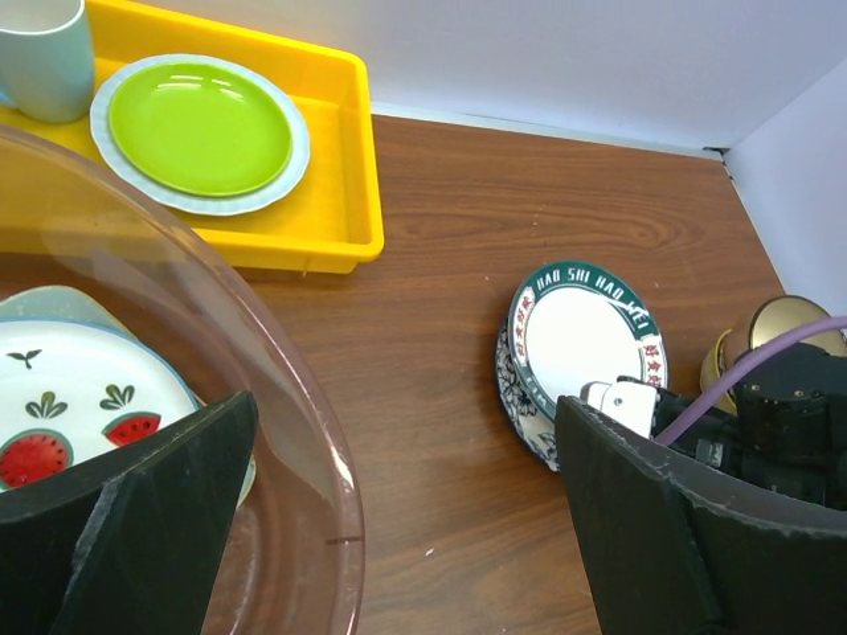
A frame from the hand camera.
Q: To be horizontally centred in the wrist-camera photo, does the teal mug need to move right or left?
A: Right
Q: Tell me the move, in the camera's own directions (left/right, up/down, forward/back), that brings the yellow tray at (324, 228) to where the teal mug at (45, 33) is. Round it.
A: Left by 17 cm, up by 12 cm, back by 14 cm
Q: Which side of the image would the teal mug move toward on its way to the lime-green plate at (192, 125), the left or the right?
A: Right
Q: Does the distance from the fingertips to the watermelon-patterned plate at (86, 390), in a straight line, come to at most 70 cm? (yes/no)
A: Yes
